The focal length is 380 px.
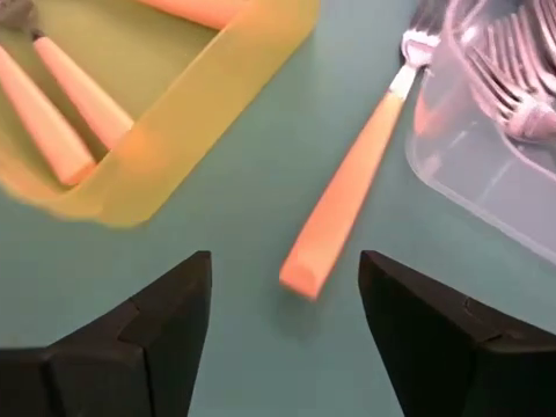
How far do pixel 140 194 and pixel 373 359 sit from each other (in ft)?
0.406

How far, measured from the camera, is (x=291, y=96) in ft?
0.682

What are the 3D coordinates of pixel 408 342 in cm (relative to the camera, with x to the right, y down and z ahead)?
(2.9, 2.9, 8.4)

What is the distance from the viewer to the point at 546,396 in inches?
2.01

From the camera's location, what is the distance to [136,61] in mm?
222

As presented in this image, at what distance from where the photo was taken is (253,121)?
8.02 inches

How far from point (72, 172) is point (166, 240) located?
59mm

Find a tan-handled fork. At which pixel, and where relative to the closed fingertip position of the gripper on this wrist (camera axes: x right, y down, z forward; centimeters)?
(346, 190), offset (2.7, -2.6, 6.6)

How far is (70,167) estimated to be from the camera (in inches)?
7.26

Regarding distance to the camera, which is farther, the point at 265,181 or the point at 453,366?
the point at 265,181

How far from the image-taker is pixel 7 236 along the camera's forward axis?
187 millimetres

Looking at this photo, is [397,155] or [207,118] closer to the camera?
[207,118]

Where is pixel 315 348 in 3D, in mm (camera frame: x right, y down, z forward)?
(16, 61, 165)

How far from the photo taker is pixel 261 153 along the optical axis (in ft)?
0.647

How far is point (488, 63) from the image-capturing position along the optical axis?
7.39 inches

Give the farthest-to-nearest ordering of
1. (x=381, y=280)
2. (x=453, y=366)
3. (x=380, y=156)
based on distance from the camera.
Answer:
1. (x=380, y=156)
2. (x=381, y=280)
3. (x=453, y=366)

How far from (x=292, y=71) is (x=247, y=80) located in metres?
0.039

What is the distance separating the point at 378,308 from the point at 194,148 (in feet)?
0.391
